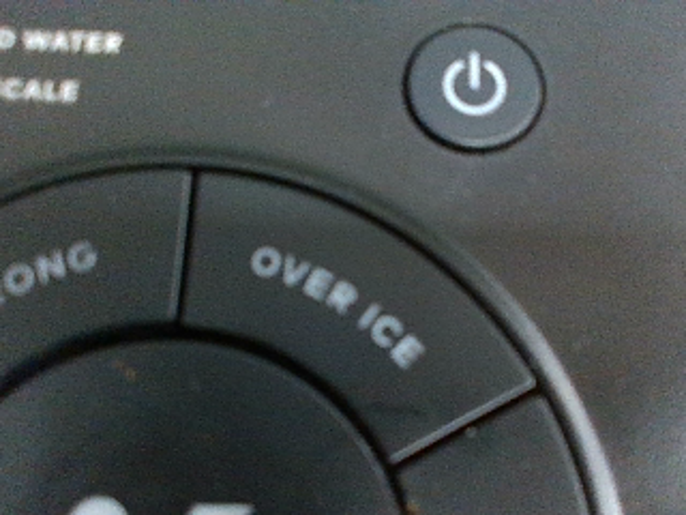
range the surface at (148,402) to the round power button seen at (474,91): 38 mm
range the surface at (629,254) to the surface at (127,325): 41 mm
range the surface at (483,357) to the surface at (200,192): 27 mm
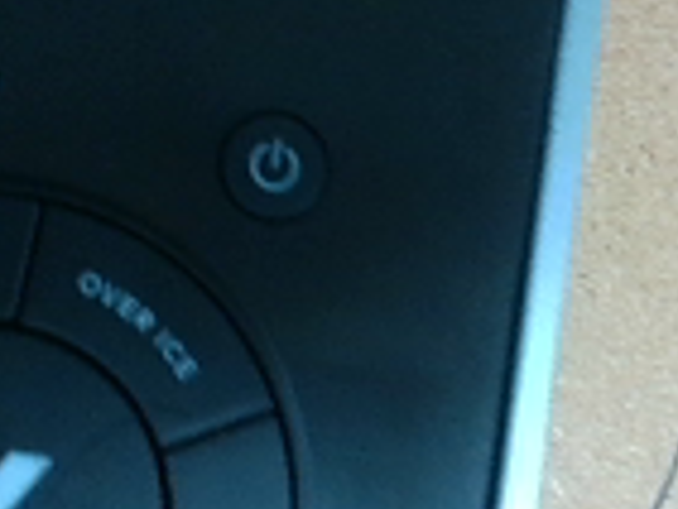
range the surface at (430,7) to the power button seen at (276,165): 27 mm
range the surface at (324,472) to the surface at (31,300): 36 mm
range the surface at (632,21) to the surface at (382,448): 376 mm
